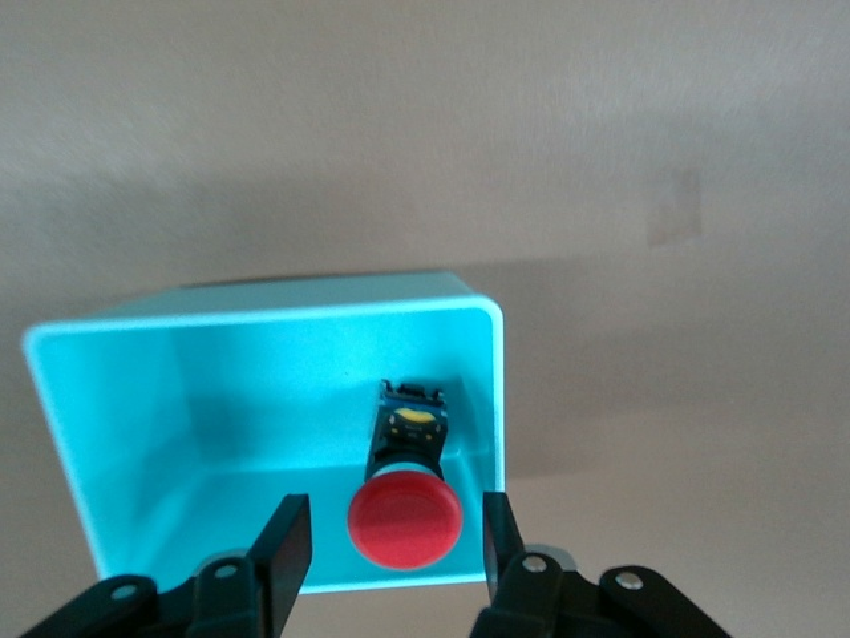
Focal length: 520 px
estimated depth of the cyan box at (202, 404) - 0.23 meters
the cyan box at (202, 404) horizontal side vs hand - left
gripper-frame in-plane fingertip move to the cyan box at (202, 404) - 0.09 meters left, 0.02 meters up
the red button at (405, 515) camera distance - 0.17 meters
